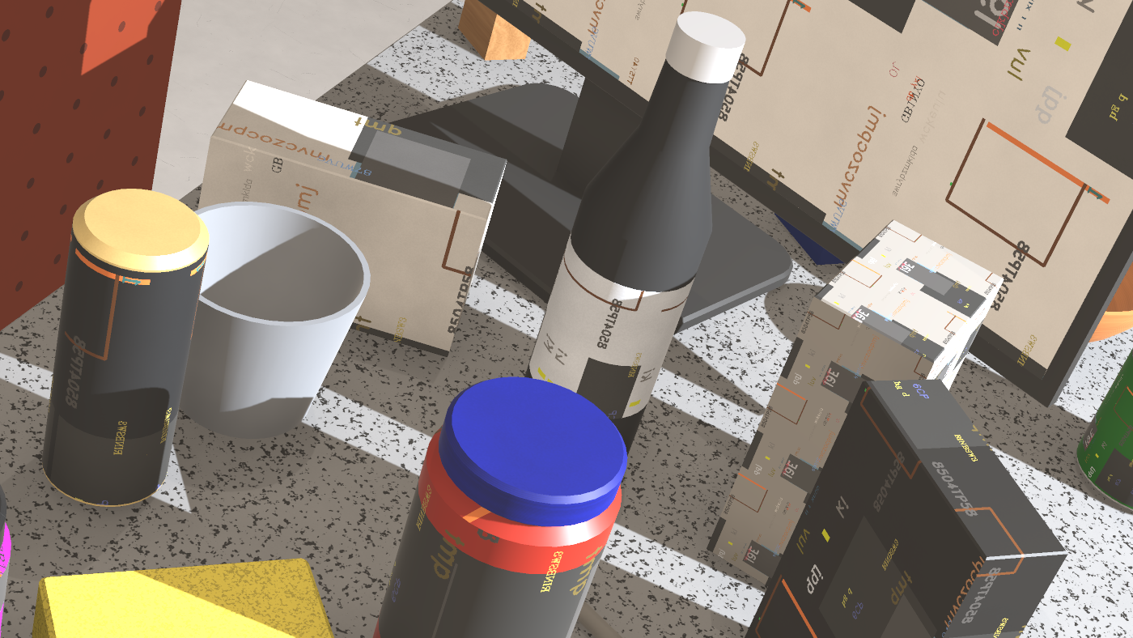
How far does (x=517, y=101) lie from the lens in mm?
1132

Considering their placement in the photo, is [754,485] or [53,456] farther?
[754,485]

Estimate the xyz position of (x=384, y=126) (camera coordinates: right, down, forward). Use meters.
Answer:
(-0.091, -0.096, 0.919)

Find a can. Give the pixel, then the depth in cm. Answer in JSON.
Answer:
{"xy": [123, 345], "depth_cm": 72.5}

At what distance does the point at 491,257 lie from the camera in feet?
3.29

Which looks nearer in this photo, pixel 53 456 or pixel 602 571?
pixel 53 456

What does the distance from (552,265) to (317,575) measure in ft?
0.90

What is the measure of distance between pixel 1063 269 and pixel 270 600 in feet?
1.31

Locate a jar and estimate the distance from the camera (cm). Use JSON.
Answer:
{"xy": [507, 516], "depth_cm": 64.4}

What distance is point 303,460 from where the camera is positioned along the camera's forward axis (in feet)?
2.75

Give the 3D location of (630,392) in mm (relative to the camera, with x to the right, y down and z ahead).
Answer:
(29, 34, 849)

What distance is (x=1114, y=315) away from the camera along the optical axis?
1026 millimetres

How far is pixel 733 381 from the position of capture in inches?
38.39

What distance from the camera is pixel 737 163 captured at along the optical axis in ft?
3.19

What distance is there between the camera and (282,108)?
90.7 cm

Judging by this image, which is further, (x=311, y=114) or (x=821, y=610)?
(x=311, y=114)

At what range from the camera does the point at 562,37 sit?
1.03 m

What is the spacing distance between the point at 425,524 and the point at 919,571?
7.27 inches

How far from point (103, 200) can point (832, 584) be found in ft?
1.08
